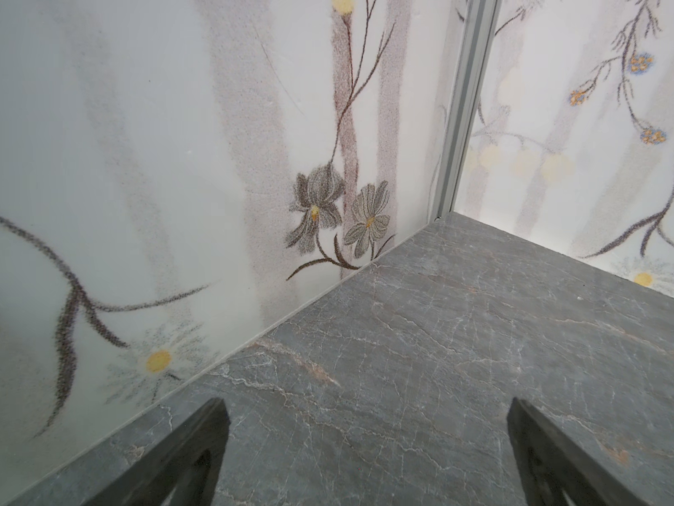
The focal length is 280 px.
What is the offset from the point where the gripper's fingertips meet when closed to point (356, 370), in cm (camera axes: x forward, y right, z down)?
(16.3, 0.9, 4.9)

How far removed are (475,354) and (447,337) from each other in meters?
0.030

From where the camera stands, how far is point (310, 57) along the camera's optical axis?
0.262 m

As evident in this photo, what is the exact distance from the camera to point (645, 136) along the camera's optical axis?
0.315 meters

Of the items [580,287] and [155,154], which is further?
[580,287]

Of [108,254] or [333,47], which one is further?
[333,47]

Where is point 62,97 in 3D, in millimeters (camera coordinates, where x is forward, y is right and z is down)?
(177, -152, -82)

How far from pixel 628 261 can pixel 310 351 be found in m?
0.465

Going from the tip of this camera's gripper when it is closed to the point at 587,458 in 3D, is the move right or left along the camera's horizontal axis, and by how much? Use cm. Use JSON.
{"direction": "right", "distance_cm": 5.0}

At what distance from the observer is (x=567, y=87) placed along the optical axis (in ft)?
1.162

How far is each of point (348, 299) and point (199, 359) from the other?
16.2cm

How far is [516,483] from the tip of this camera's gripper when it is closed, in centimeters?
17.5

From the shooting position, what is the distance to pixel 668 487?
173mm

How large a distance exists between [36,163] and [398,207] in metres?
0.390

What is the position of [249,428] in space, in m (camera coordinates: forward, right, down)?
(0.223, -0.064, 0.123)

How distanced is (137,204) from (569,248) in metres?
0.552

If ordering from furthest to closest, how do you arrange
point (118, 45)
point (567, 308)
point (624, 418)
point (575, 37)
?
point (575, 37), point (567, 308), point (624, 418), point (118, 45)

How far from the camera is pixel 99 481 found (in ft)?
0.664

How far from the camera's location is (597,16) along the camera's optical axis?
0.312 metres

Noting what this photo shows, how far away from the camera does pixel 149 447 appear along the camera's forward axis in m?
0.217

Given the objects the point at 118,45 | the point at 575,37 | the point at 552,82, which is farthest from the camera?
the point at 552,82

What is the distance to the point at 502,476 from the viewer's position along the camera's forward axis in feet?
0.610

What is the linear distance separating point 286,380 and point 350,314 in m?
0.093

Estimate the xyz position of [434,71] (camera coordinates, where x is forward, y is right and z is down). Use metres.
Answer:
(0.385, 0.140, -0.242)

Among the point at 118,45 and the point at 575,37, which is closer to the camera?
the point at 118,45

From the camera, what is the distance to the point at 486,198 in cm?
48.5

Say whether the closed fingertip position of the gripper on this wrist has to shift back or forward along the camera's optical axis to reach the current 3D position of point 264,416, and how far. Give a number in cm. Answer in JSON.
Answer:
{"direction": "forward", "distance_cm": 13.5}
